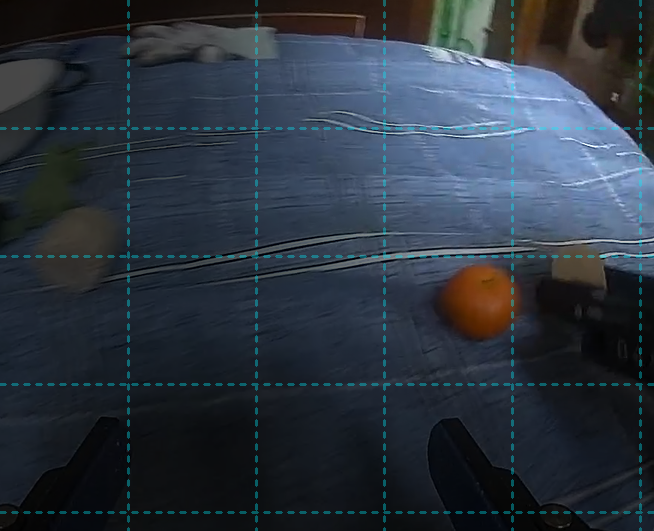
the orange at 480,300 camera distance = 7.6 inches
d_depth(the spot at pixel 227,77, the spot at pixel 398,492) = 9.5 inches
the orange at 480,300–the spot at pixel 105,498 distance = 6.5 inches
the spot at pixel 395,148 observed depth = 12.8 inches
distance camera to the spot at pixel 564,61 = 139.9 inches
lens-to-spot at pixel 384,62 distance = 17.7 inches
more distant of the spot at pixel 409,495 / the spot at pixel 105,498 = the spot at pixel 409,495
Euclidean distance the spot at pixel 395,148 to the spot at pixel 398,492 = 9.6 inches
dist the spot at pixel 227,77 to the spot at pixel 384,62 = 6.7 inches
